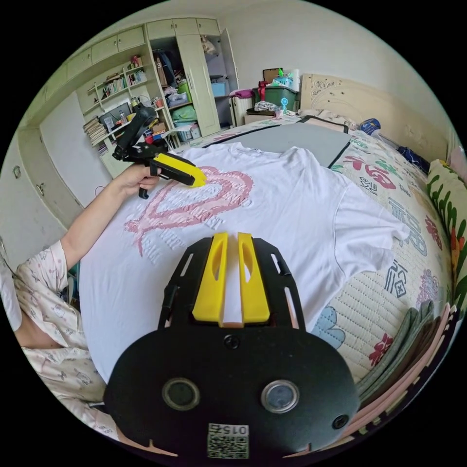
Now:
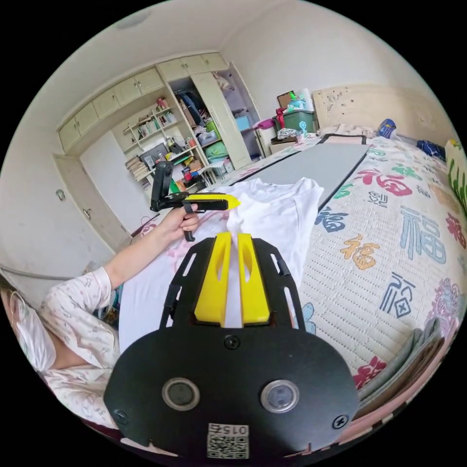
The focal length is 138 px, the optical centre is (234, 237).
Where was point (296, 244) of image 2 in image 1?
[301, 217]
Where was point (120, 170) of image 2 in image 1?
[77, 135]
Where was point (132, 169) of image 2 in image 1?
[89, 131]
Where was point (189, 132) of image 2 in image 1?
[158, 91]
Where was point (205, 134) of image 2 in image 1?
[175, 95]
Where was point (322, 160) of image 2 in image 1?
[306, 137]
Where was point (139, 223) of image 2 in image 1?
[93, 195]
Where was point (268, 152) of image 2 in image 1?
[241, 122]
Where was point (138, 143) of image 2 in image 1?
[100, 103]
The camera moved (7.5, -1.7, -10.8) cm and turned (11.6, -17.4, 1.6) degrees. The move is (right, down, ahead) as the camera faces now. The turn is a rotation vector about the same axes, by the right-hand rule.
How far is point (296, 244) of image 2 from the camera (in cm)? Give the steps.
Same point in image 1: (301, 217)
Lens distortion: too large to triangulate
Depth by eye ≈ 36.0 cm
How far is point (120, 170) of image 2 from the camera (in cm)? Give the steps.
Same point in image 1: (77, 135)
Lens distortion: too large to triangulate
Depth by eye ≈ 295.6 cm
